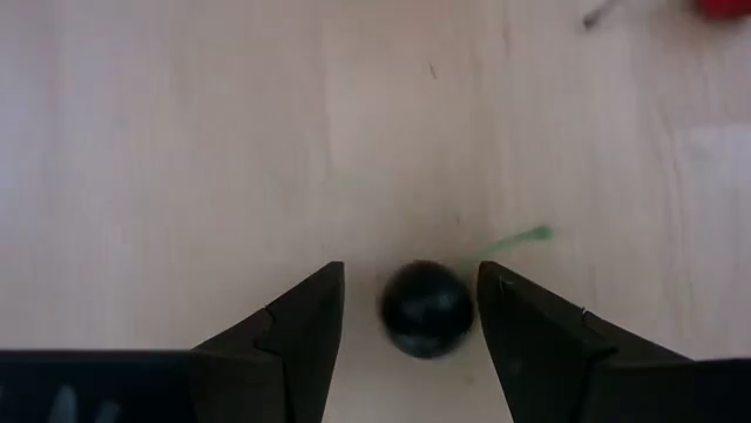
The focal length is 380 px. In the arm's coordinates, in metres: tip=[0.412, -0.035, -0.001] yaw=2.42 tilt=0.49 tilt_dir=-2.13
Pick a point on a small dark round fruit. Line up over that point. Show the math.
Small dark round fruit: at (428, 308)
Where the gripper would land: (413, 282)
Gap right in the picture ≈ 0.004 m
Gap up in the picture ≈ -0.007 m
Picture right, in the arm's axes = (cos(yaw), sin(yaw)) = (cos(2.42), sin(2.42)) = (-0.751, 0.661)
Picture up, in the arm's axes = (-sin(yaw), cos(yaw)) = (-0.661, -0.751)
Move = gap right × picture right + gap up × picture up = 0.004 × (-0.751, 0.661) + (-0.007) × (-0.661, -0.751) = (0.002, 0.008) m
Target = tip + move = (0.412, -0.035) + (0.002, 0.008) = (0.414, -0.027) m
Length of the move = √(0.002² + 0.008²) = 0.008 m
Lined up to begin with (within 0.02 m)? 0.008 < 0.02, so yes
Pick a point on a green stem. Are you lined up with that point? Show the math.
Green stem: at (516, 242)
Where the gripper would land: (413, 282)
Gap right in the picture ≈ 0.031 m
Gap up in the picture ≈ 0.011 m
Picture right, in the arm's axes = (cos(yaw), sin(yaw)) = (cos(2.42), sin(2.42)) = (-0.751, 0.661)
Picture up, in the arm's axes = (-sin(yaw), cos(yaw)) = (-0.661, -0.751)
Move = gap right × picture right + gap up × picture up = 0.031 × (-0.751, 0.661) + 0.011 × (-0.661, -0.751) = (-0.031, 0.012) m
Target = tip + move = (0.412, -0.035) + (-0.031, 0.012) = (0.381, -0.023) m
Length of the move = √((-0.031)² + 0.012²) = 0.033 m
Lined up (within 0.02 m)? 0.033 ≥ 0.02, so no
